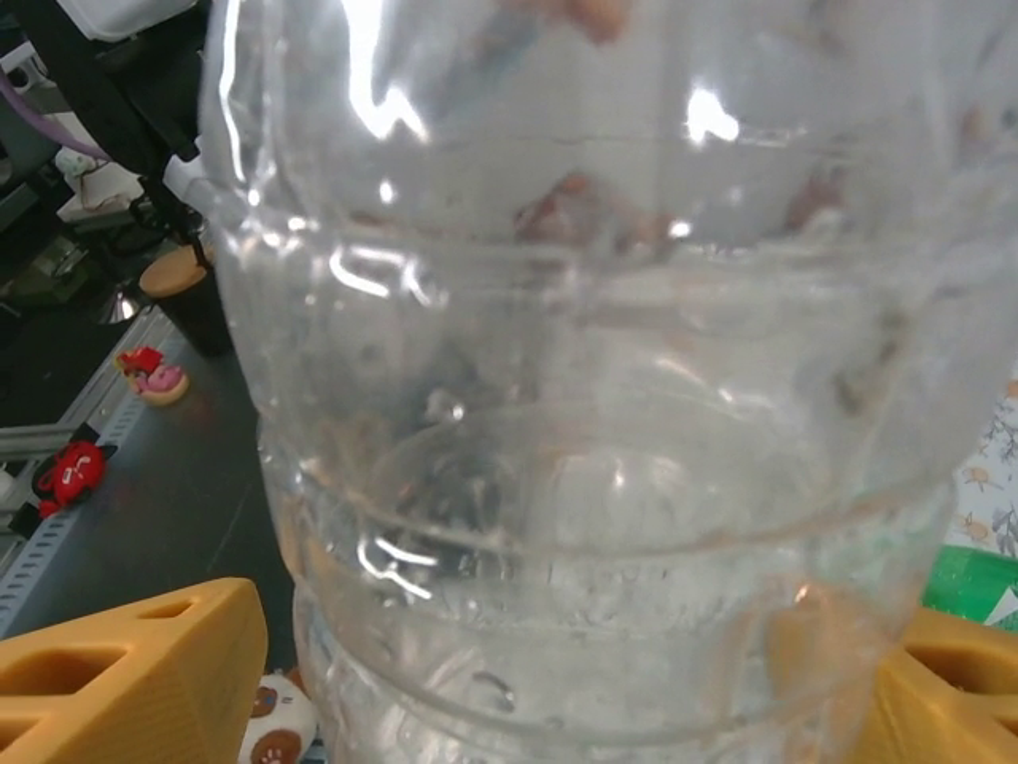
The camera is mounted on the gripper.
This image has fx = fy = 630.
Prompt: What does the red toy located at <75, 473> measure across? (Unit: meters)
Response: 0.052

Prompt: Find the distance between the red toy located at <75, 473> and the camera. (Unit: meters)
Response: 0.655

